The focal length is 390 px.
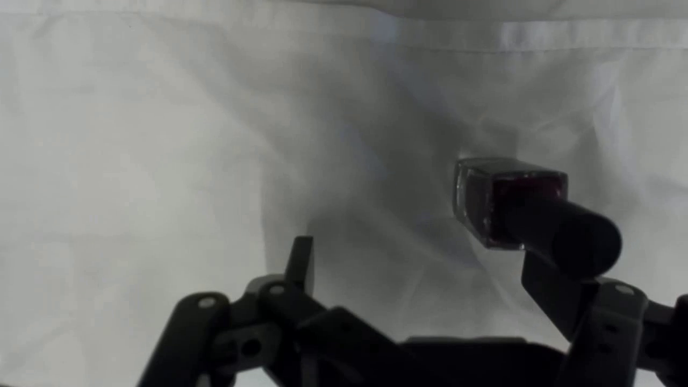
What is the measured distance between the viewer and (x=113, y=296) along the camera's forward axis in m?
0.193

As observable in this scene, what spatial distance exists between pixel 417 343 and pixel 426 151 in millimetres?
97

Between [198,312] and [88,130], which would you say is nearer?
[198,312]

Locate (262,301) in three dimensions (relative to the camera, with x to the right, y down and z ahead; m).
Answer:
(-0.024, 0.030, 0.111)

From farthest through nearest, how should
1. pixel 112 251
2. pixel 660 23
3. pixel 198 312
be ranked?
pixel 112 251
pixel 660 23
pixel 198 312

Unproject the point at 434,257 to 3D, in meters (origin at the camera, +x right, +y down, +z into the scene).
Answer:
(0.041, 0.028, 0.182)

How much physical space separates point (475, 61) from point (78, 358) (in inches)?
9.36

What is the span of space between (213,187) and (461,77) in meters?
0.119

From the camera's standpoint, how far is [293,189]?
0.179m

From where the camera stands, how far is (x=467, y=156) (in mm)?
172

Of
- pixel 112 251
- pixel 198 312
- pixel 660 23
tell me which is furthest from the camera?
pixel 112 251

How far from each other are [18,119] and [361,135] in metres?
0.152

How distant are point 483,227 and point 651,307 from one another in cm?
5.2

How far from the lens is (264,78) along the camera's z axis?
0.554 ft

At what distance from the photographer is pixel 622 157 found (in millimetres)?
170

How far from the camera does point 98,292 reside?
0.193 meters

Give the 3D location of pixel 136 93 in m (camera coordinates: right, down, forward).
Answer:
(-0.091, -0.045, 0.172)

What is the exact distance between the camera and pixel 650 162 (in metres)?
0.170

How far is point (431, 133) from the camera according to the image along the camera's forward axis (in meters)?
0.171

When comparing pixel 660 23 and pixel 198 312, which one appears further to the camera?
pixel 660 23

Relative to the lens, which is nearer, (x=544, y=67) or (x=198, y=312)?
(x=198, y=312)

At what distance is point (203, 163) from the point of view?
0.178 metres

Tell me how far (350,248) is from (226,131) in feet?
0.251
